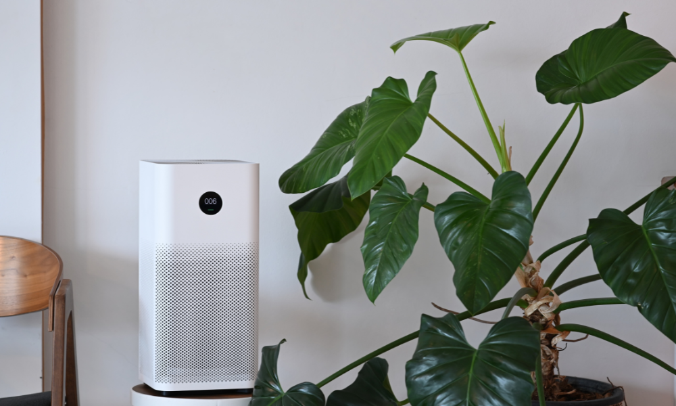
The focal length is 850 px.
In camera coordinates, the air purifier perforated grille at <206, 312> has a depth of 1.94 m.
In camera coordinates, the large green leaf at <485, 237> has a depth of 1.66 m.
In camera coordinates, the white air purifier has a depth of 1.93 m.
